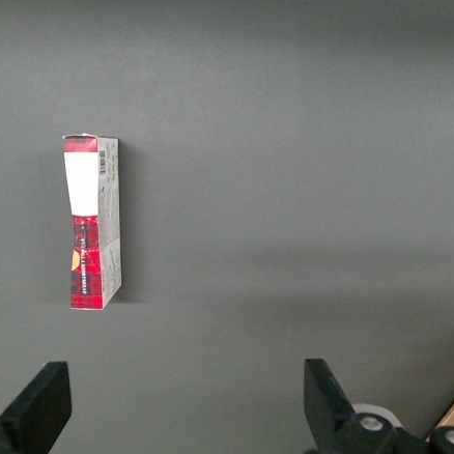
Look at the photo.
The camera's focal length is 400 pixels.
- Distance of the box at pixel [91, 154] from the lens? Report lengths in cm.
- 43.1 cm
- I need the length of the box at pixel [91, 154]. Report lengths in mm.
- 204 mm
